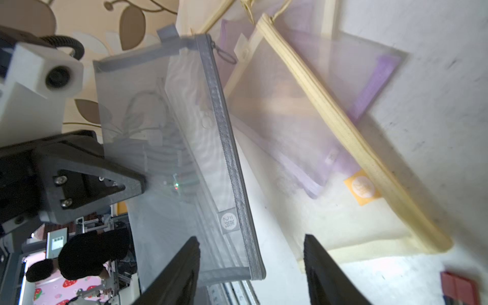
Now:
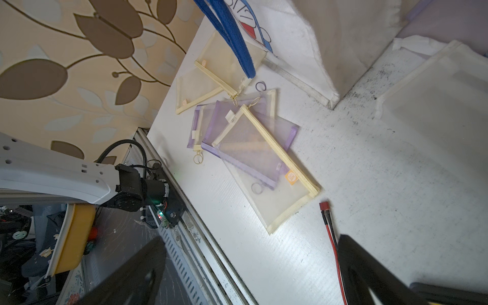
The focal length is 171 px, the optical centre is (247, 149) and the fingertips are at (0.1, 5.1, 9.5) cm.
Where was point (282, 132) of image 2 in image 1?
[350, 72]
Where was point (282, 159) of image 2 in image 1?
[340, 141]
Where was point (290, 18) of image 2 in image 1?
out of view
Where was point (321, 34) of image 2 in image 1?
out of view
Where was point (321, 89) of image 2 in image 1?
out of view
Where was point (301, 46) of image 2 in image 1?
out of view
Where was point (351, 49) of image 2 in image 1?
out of view
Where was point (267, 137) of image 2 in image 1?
[308, 87]
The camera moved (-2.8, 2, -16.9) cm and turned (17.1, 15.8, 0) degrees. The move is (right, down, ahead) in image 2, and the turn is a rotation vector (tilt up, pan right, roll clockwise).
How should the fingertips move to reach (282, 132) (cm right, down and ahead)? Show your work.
In image 1: (350, 72)
Lens distortion: small
Corrected for the turn = (350, 72) rotated by (-17.1, -15.8, 0) degrees = (288, 133)
Parallax in x = 288 - 282 = 6 px, too small to triangulate
Depth by eye ≈ 32.7 cm
Right of the camera ≈ 6.7 cm
Down from the camera ≈ -3.1 cm
Offset = (right, down, depth) - fingertips = (6.7, -3.1, 32.7) - (0.1, 5.1, 9.5) = (6.6, -8.2, 23.2) cm
Between the fingers? no
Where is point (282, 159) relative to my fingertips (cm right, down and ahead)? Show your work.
In image 1: (340, 141)
Lens distortion: small
Corrected for the turn = (340, 141) rotated by (-17.1, -15.8, 0) degrees = (287, 191)
Parallax in y = 191 - 159 = 32 px
Pixels from centre = 191 - 149 = 42 px
Depth = (focal length × move down - pixels from centre × move ahead) / parallax = (171 × 2 - 42 × (-16.9)) / 32 = (342 - (-709.8)) / 32 = 1051.8 / 32 = 32.9 cm
Right of the camera = (x - centre x) × depth / focal length = (282 - 247) × 32.9 / 171 = 6.7 cm
Down from the camera = (y - centre y) × depth / focal length = (159 - 149) × 32.9 / 171 = 1.9 cm
Offset = (right, down, depth) - fingertips = (6.7, 1.9, 32.9) - (0.1, 5.1, 9.5) = (6.6, -3.2, 23.4) cm
Between the fingers? no
